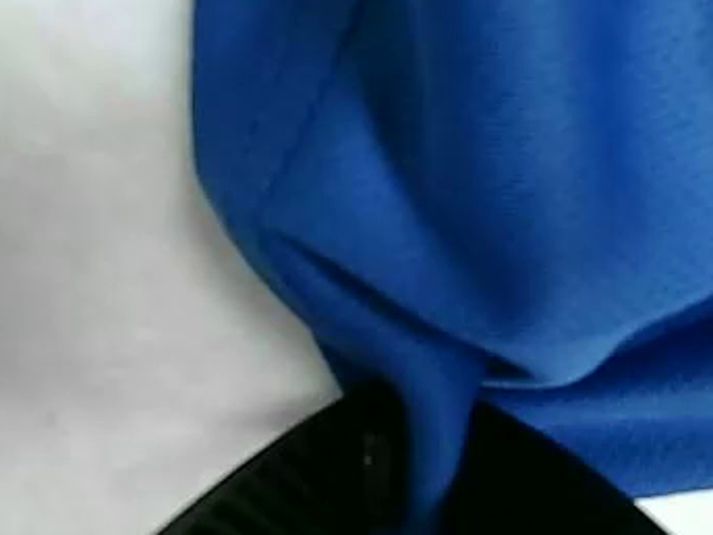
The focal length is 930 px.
Query: I'd like the distance from the camera to the spot at <34, 63>. Roughly is fine.
Result: Approx. 106 mm
Query: Report the depth value at the spot at <409, 185>. Roughly is fine.
Result: Approx. 106 mm
Query: If I'm looking through this camera, how far away is the spot at <25, 314>? Roughly is fine.
Result: Approx. 120 mm
Query: Tell me the distance between the camera and the spot at <235, 368>. Roughly is fine.
Result: Approx. 122 mm
Query: How far is the spot at <48, 299> located from the spot at <409, 185>? Roughly is fine.
Result: Approx. 47 mm
Query: More than 230 mm between the camera and the spot at <48, 299>? Write 1 for yes and 0 for no.
Result: 0
Query: How far is the spot at <276, 395> from me, looking through this camera? Roughly is fine.
Result: Approx. 124 mm
